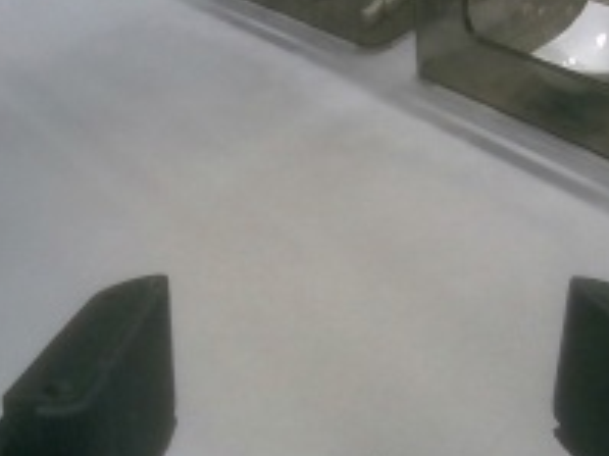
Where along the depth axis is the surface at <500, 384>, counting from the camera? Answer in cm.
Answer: 19.5 cm
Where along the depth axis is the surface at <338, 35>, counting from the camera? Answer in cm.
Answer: 35.7 cm
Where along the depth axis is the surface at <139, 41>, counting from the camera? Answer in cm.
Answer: 39.0 cm
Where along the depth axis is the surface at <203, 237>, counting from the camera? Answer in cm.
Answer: 26.0 cm
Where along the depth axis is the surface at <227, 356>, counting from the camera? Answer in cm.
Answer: 21.6 cm
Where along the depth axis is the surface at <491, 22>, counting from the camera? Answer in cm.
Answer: 27.3 cm
